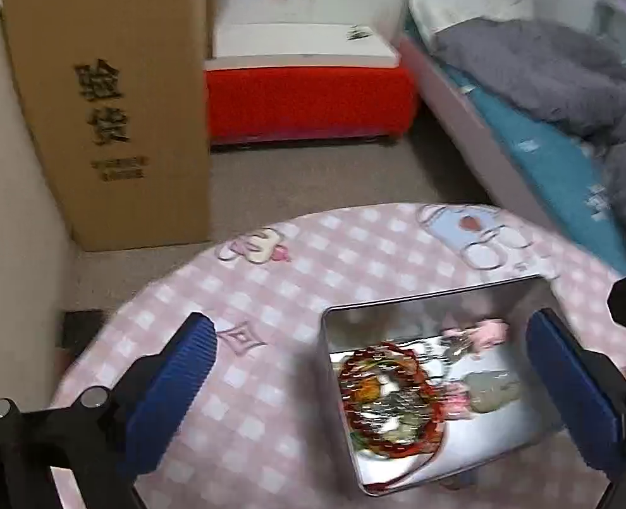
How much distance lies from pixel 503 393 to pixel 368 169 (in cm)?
125.7

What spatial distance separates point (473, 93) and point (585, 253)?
919 millimetres

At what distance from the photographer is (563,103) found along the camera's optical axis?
0.912 metres

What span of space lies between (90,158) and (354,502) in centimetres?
92.8

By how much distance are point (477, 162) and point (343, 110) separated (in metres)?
0.507

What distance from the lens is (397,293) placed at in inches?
10.85

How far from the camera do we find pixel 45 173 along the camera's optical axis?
82.2 centimetres

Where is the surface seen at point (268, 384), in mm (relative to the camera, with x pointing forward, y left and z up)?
(229, 29, -80)

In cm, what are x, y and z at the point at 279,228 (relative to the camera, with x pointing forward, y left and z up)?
(30.2, 2.6, 2.0)

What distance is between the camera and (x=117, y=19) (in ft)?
1.927

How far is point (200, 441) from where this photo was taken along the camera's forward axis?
0.203 m

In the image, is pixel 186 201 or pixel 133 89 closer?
pixel 133 89

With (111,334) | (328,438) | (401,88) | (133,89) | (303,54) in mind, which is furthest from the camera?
(401,88)

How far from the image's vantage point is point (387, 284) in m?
0.279

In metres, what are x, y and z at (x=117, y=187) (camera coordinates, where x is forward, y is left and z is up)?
(0.917, 0.513, 0.156)

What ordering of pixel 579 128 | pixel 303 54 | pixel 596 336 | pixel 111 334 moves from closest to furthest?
pixel 111 334, pixel 596 336, pixel 579 128, pixel 303 54

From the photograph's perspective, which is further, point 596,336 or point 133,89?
point 133,89

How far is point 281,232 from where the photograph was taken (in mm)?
299

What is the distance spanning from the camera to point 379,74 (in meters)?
1.194

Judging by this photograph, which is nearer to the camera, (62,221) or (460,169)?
(62,221)

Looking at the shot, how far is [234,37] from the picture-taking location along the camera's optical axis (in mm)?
1187

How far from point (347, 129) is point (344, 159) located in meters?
0.114

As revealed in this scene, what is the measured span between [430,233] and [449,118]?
3.304 ft
